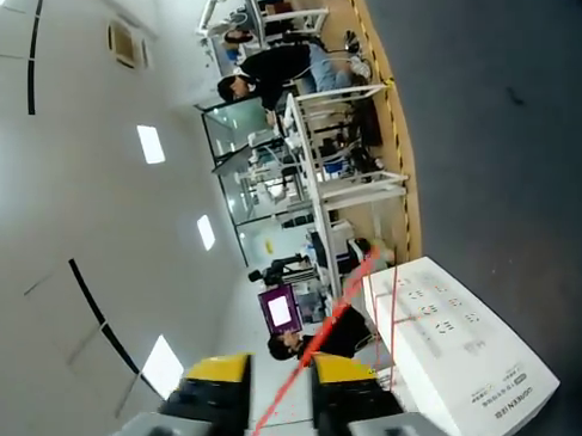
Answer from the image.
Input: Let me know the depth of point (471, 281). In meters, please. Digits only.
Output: 0.236
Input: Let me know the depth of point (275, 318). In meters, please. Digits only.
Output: 2.477
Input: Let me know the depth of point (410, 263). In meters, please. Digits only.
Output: 0.336
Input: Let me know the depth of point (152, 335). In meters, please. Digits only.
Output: 2.168
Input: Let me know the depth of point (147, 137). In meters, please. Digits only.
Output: 3.084
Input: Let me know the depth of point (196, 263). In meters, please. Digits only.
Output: 3.910
